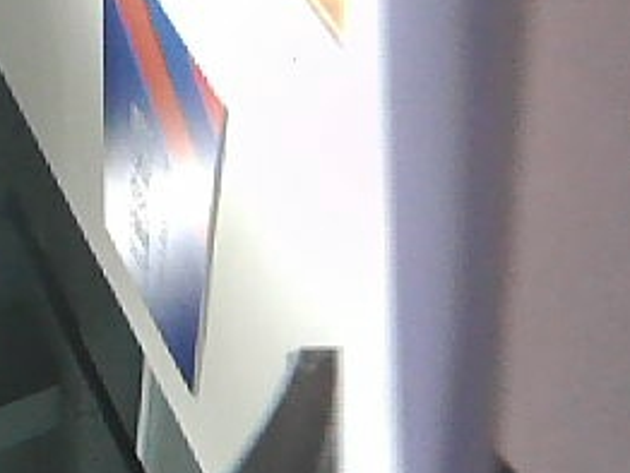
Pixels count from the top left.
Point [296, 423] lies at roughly 0.099 m from the camera.
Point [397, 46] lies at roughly 0.072 m from the camera.
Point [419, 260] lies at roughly 0.085 m from the camera.
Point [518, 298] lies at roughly 0.431 m from the camera.
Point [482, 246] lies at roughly 0.186 m from the camera.
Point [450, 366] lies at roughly 0.113 m from the camera.
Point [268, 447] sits 0.095 m from the camera.
